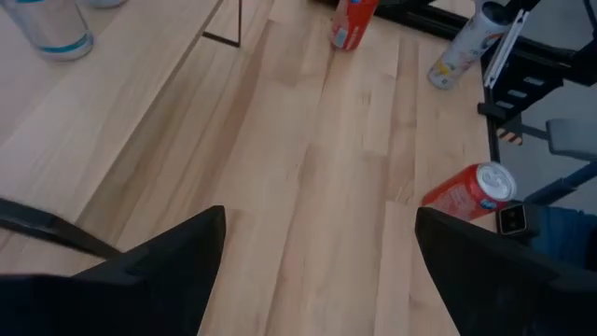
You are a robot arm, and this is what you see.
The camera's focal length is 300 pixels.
Q: In the left-right direction, how far is the red can @ (478, 191) from the fingers? Roughly is fine.
A: right by 21 cm
Q: In the left-right direction, how far is the blue-tab can @ (48, 19) from the fingers? Roughly is fine.
A: left by 23 cm
Q: In the left-right direction, how far is the thin black leg @ (23, 219) from the fingers? Roughly is fine.
A: left by 20 cm
